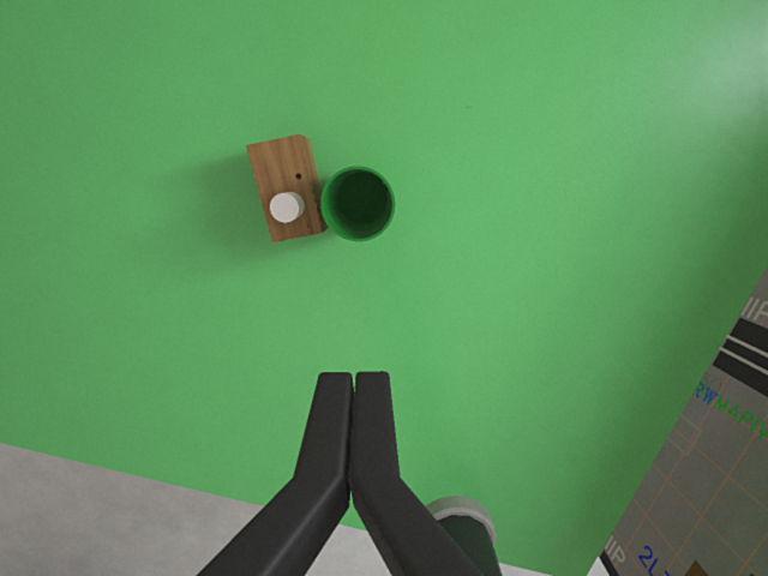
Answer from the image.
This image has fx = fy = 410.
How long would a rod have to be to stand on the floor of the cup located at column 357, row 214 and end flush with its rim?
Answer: 8 cm
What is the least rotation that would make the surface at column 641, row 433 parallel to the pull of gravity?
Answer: 90 deg
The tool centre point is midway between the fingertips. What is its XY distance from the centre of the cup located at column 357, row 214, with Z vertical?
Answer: 3 cm
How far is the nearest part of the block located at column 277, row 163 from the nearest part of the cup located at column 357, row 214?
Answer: 1 cm
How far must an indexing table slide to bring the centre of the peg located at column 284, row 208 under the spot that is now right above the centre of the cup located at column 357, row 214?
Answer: 6 cm
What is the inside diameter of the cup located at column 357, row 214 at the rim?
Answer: 5 cm
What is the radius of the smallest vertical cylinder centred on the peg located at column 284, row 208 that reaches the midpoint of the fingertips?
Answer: 7 cm
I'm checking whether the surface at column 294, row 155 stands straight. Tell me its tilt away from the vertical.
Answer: 90 deg
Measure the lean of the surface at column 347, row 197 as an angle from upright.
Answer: 90 deg
